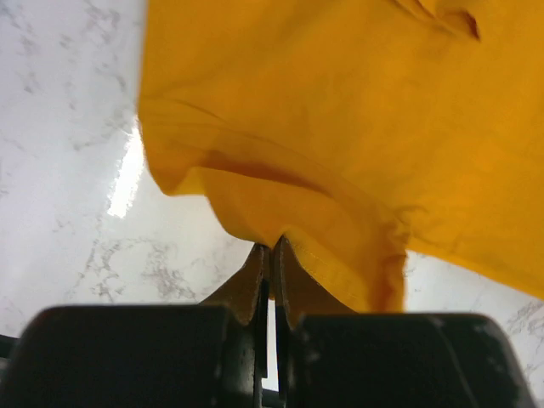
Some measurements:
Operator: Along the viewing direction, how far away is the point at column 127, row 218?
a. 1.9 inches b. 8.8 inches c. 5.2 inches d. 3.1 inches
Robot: b
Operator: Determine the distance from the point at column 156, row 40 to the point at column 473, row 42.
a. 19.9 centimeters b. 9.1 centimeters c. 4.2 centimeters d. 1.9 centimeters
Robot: a
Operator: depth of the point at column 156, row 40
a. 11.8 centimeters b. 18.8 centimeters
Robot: b
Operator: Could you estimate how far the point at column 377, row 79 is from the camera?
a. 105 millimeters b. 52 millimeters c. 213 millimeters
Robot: c
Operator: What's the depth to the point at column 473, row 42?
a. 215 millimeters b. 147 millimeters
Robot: a
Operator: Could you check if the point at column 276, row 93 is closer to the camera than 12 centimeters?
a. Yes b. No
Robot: b
